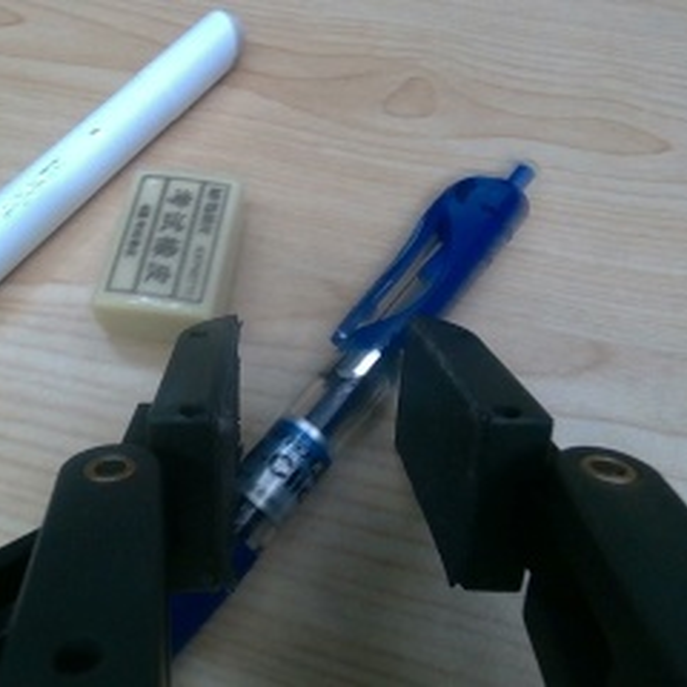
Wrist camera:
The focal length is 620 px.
approx. length of the small eraser (inches): 1.3
estimated width of the small eraser (inches): 0.9
the blue pen observed depth (inches): 4.0
